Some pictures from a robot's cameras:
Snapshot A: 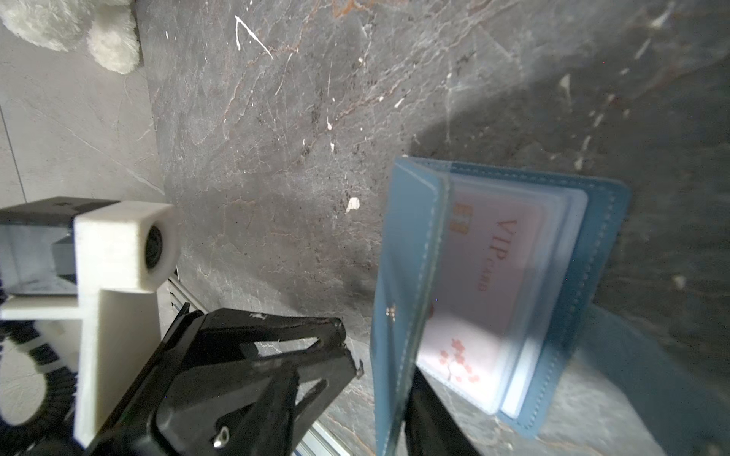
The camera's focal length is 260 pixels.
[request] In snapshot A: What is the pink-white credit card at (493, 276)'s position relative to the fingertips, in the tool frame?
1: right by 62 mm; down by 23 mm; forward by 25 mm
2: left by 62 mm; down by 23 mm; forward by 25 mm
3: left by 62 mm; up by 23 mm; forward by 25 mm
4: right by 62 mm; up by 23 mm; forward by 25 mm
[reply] 4
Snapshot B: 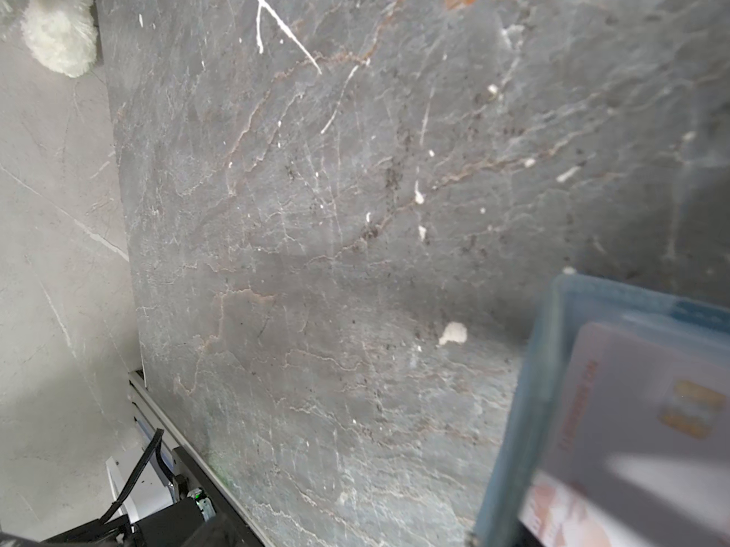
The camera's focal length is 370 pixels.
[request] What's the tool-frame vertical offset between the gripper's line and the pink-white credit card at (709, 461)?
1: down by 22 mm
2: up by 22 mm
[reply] 2
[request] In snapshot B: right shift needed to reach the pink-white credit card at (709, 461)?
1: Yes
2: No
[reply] 1
